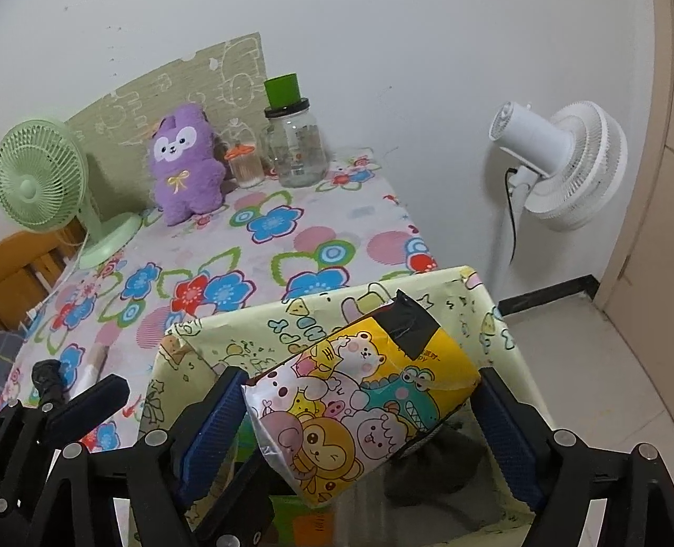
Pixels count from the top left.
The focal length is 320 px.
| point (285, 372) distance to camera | 108 millimeters |
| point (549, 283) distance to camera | 1018 millimeters |
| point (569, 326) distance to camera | 1005 millimeters |
